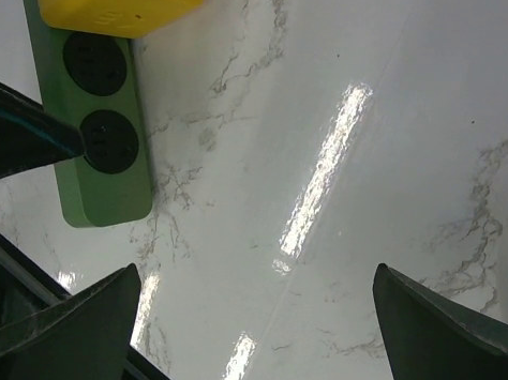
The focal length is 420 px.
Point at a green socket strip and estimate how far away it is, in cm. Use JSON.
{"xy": [85, 71], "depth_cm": 23.2}
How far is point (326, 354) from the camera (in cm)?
23.2
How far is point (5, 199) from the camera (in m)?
0.356
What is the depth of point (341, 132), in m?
0.206
